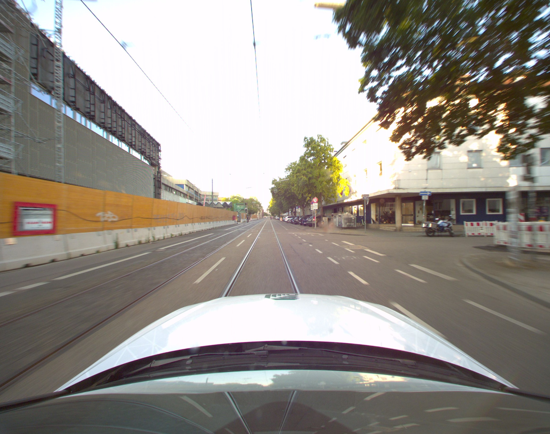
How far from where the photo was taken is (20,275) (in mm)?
5900

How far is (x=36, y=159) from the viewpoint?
62.3ft

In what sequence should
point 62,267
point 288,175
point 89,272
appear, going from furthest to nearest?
point 288,175
point 62,267
point 89,272

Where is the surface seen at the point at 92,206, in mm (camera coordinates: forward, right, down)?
(9626, -8708, -408)

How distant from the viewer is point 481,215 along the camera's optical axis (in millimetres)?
17271

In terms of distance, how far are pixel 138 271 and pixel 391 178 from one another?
19.6m

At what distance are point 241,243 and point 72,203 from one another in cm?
752

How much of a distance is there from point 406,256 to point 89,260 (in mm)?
11879

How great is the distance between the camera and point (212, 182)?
150 feet

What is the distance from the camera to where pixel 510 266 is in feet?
17.9

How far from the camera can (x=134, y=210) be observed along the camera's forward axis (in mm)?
12565

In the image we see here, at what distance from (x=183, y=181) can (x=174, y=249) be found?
75.8 meters

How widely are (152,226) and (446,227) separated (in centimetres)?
2062

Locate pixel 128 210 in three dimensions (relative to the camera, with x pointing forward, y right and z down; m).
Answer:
(12.04, -8.82, -0.29)

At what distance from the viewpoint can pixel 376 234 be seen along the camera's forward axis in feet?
54.2

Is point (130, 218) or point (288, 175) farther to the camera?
point (288, 175)

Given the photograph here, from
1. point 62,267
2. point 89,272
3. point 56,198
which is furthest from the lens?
point 56,198

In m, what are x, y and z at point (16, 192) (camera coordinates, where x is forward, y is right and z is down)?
(6.71, -8.55, -0.77)

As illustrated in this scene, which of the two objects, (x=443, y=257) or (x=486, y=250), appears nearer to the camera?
(x=443, y=257)

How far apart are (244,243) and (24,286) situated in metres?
8.08

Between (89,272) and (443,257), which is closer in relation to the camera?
(89,272)

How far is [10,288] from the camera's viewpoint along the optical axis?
15.2 ft

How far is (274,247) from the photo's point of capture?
33.3 ft
